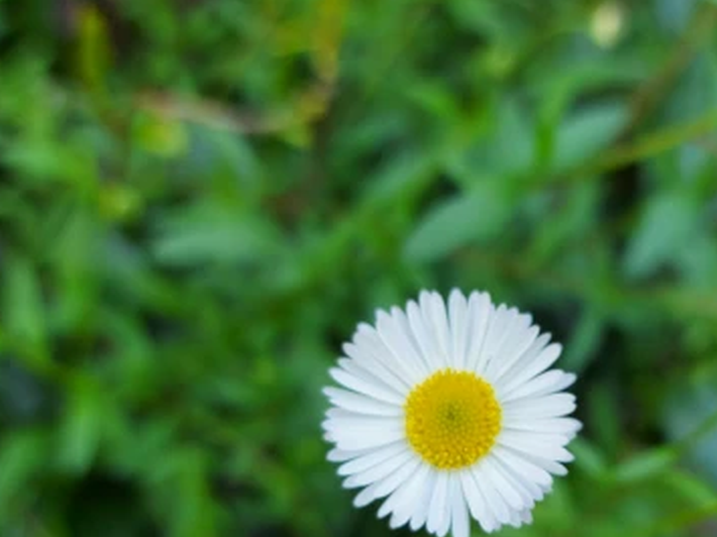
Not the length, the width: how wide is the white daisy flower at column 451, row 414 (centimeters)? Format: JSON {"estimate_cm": 2.0}
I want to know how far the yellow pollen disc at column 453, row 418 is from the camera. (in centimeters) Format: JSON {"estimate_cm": 14.1}
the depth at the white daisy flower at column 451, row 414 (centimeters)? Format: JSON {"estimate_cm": 14.2}
